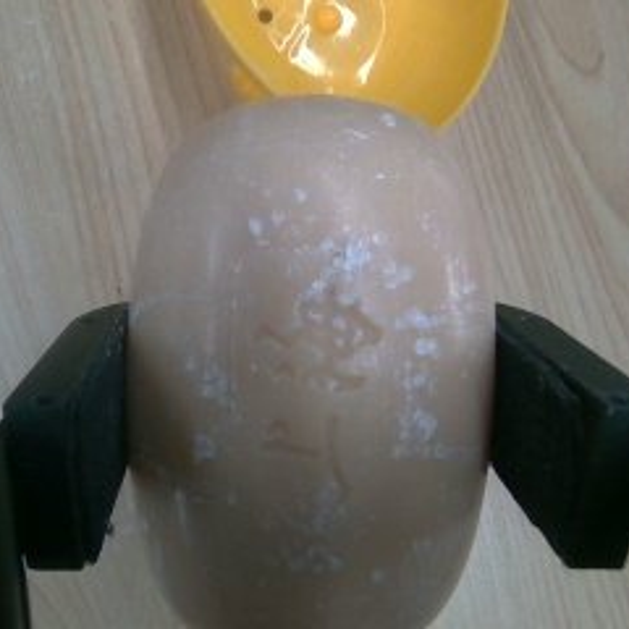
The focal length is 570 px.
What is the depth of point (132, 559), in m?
0.180
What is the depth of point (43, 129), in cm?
17.9
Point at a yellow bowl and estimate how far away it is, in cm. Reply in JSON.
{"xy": [373, 35], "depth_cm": 16.5}
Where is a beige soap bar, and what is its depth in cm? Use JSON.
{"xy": [310, 336], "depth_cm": 7.3}
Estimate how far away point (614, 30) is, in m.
0.183
